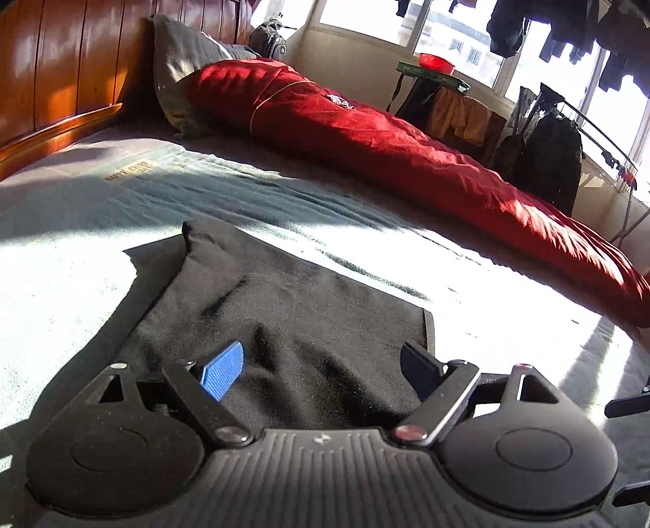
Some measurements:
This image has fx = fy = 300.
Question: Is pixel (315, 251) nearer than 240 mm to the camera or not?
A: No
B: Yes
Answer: A

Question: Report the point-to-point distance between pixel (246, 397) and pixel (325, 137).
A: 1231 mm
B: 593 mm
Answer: B

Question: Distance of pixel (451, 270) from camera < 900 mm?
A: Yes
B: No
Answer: A

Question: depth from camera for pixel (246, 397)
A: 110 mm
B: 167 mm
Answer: B

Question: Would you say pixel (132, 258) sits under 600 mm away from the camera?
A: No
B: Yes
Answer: B

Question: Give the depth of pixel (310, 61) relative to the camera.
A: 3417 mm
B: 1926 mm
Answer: B

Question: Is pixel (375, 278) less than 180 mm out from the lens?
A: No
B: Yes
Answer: A

